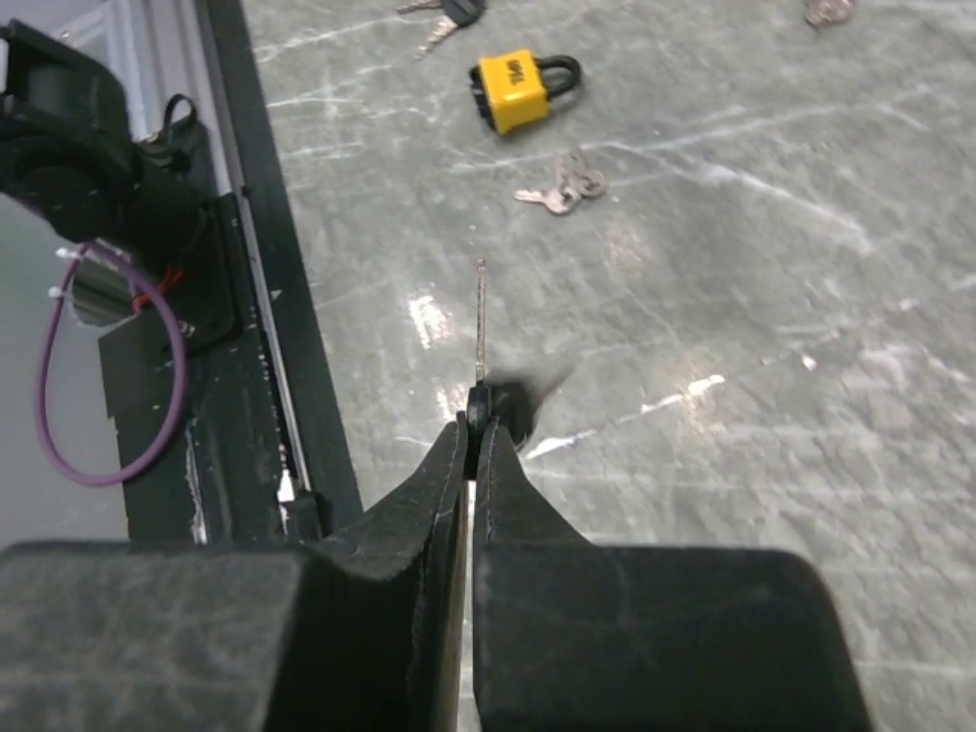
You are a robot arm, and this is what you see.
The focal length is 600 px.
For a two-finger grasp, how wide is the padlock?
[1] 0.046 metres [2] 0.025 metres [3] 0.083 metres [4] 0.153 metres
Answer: 1
